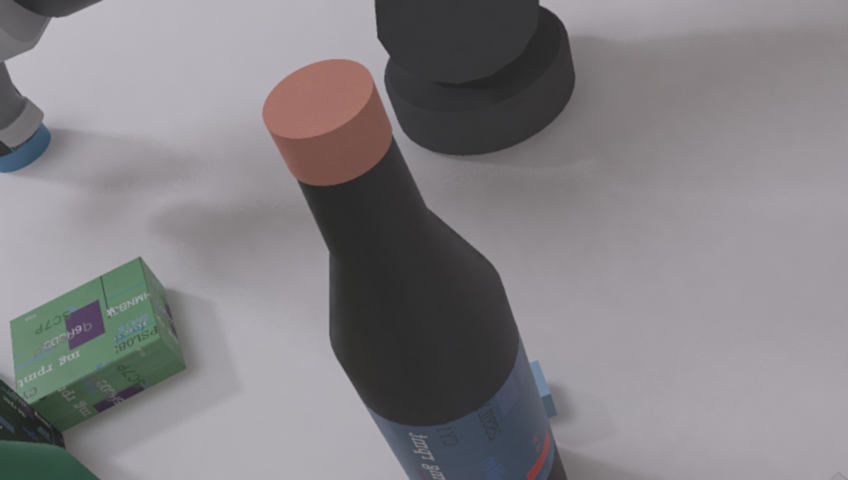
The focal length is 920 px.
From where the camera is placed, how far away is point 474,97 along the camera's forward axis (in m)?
0.526

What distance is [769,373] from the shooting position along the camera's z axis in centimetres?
40.5

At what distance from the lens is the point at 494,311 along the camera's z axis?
0.288 meters

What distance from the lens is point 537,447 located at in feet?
1.119

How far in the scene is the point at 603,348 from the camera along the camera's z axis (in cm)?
43.6

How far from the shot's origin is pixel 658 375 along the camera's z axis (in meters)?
0.419

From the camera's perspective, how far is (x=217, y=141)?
622 mm

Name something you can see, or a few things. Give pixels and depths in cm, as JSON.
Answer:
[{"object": "bottle", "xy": [408, 292], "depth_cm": 26.7}]

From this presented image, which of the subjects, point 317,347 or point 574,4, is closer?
point 317,347

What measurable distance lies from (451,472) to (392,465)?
10.8 centimetres

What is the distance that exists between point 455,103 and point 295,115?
11.90 inches

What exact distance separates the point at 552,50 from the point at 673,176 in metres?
0.104

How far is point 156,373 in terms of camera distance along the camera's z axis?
490 mm

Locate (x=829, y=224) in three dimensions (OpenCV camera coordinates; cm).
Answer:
(19.7, -0.8, 44.8)

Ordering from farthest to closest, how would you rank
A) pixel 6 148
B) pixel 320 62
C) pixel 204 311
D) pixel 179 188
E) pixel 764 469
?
pixel 6 148, pixel 179 188, pixel 204 311, pixel 764 469, pixel 320 62

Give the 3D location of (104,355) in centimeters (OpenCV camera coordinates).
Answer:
(-16.6, 6.0, 47.8)

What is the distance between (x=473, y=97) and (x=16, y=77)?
16.84 inches

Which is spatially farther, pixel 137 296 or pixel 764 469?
pixel 137 296
